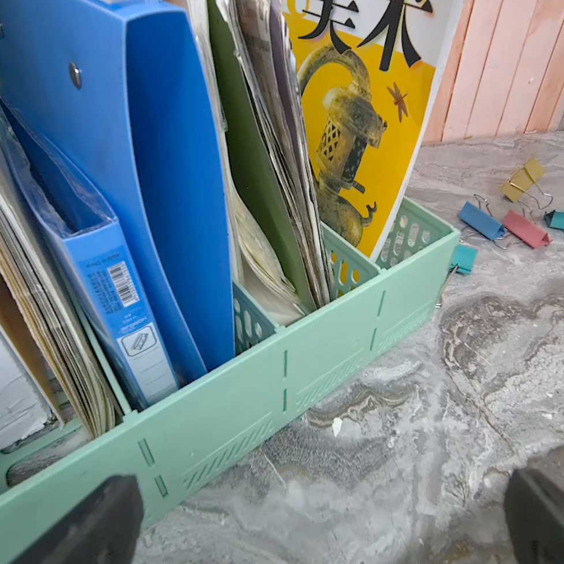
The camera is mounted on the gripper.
**Question:** For the blue folder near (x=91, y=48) to reach the blue clip near (x=473, y=215), which depth direction relative to the camera is needed: farther or closer?
**Answer:** farther

**Question:** Should the robot shift its gripper right or left to close the space between the gripper and the blue clip near (x=473, y=215)?
**Answer:** right

**Question:** For the blue folder to reach the pink binder clip near (x=515, y=222), which vertical direction in the image does it need to move?
**Answer:** down

**Question:** From the camera's view, to reach the blue folder, which way must the blue clip near (x=473, y=215) travel horizontally?
**Answer:** left

**Question:** What horizontal direction in the frame should the pink binder clip near (x=515, y=222) be shifted so that it lines up with the gripper?
**Answer:** left

**Question:** Would getting the pink binder clip near (x=515, y=222) to the blue folder involve moving it closer to the camera or farther from the camera?
**Answer:** closer

